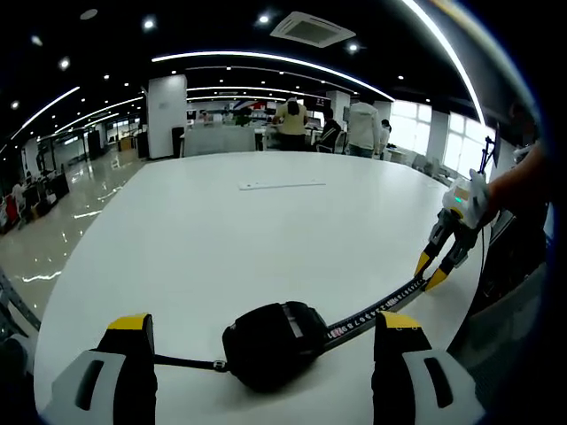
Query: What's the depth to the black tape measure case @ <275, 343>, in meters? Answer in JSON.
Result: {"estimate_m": 0.108}
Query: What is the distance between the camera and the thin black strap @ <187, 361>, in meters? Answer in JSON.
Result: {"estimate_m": 0.143}
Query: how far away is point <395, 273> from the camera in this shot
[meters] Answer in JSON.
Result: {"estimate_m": 0.266}
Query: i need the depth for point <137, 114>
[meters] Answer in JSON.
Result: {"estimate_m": 3.858}
